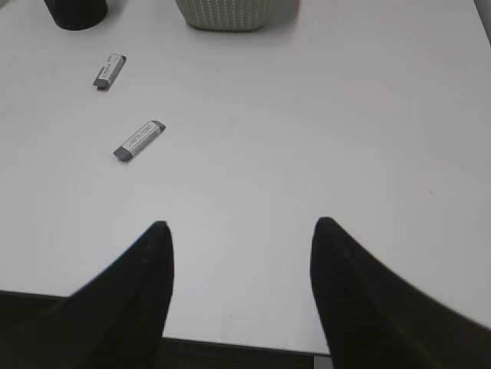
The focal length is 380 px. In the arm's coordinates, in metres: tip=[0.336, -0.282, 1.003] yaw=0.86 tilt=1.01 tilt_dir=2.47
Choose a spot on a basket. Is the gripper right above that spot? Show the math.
Basket: at (239, 15)
Where the gripper would land: (259, 353)
Gap right in the image: about -0.008 m
Gap up in the image: about 0.393 m
Image right, in the arm's axes = (cos(yaw), sin(yaw)) = (cos(0.86), sin(0.86)) = (0.652, 0.758)
Image up, in the arm's axes = (-sin(yaw), cos(yaw)) = (-0.758, 0.652)
Move = gap right * image right + gap up * image up = -0.008 * (0.652, 0.758) + 0.393 * (-0.758, 0.652) = (-0.303, 0.250) m
New position = tip + move = (0.336, -0.282) + (-0.303, 0.250) = (0.033, -0.032) m
Distance to move = sqrt((-0.303)^2 + 0.250^2) = 0.393 m
Lined up (within 0.02 m)? 0.393 >= 0.02, so no
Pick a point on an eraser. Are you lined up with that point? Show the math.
Eraser: at (108, 73)
Where the gripper would land: (259, 353)
Gap right in the image: about -0.174 m
Gap up in the image: about 0.317 m
Image right, in the arm's axes = (cos(yaw), sin(yaw)) = (cos(0.86), sin(0.86)) = (0.652, 0.758)
Image up, in the arm's axes = (-sin(yaw), cos(yaw)) = (-0.758, 0.652)
Move = gap right * image right + gap up * image up = -0.174 * (0.652, 0.758) + 0.317 * (-0.758, 0.652) = (-0.354, 0.075) m
New position = tip + move = (0.336, -0.282) + (-0.354, 0.075) = (-0.018, -0.207) m
Distance to move = sqrt((-0.354)^2 + 0.075^2) = 0.362 m
Lined up (within 0.02 m)? 0.362 >= 0.02, so no
